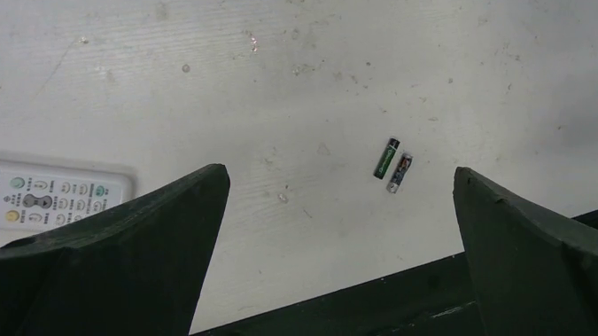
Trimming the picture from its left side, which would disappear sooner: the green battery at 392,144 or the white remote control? the white remote control
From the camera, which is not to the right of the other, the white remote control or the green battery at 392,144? the white remote control
